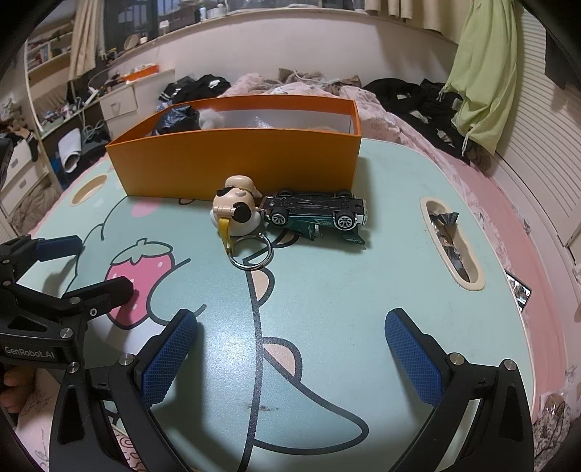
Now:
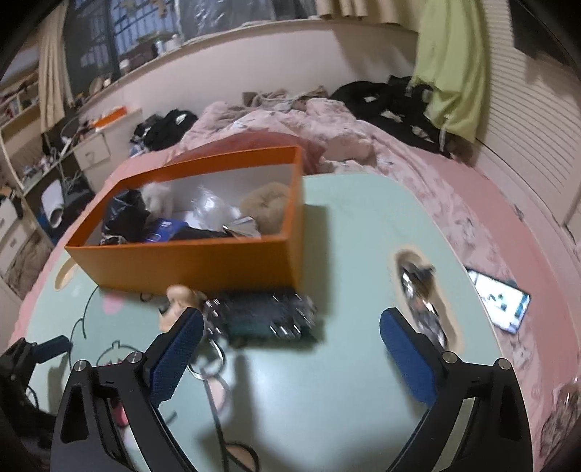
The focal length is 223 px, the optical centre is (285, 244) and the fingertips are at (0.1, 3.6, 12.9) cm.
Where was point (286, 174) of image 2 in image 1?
[340, 122]
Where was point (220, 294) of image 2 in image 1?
[276, 192]
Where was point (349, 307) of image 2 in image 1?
[390, 227]
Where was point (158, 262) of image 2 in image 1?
[221, 153]
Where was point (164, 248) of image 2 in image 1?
[232, 135]
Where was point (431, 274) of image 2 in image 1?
[455, 220]
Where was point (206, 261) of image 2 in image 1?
[270, 153]
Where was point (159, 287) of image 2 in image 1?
[206, 190]
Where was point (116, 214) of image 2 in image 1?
[172, 122]
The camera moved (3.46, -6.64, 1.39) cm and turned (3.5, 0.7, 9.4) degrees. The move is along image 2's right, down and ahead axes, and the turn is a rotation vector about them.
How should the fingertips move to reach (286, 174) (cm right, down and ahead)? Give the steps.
Same point in image 1: (340, 122)
Lens distortion: too large to triangulate
Depth ≈ 23.3 cm
Right of the camera ≈ 0.0 cm
Down from the camera ≈ -7.5 cm
From the fingertips = (right, down, depth) − fingertips = (0.0, -7.5, 23.3) − (0.1, 3.6, 12.9) = (-0.1, -11.1, 10.4) cm
Is that point where the fingertips would close? no
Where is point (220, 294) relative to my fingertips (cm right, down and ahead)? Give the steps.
Same point in image 1: (276, 192)
Lens distortion: small
With the camera's turn undone = (276, 192) rotated by (-3.5, -0.7, -9.4) degrees = (266, 208)
Disparity in y = 208 − 294 = -86 px
Pixels from centre = 208 − 244 = -36 px
Depth = (focal length × move down − pixels from centre × move ahead) / disparity = (223 × (-6.64) − (-36) × 1.39) / (-86) = (-1480.72 − (-50.04)) / (-86) = -1430.68 / (-86) = 16.6 cm
Right of the camera ≈ -5.1 cm
Down from the camera ≈ 3.9 cm
From the fingertips = (right, down, depth) − fingertips = (-5.1, 3.9, 16.6) − (0.1, 3.6, 12.9) = (-5.2, 0.3, 3.7) cm
Is that point where the fingertips would close? no
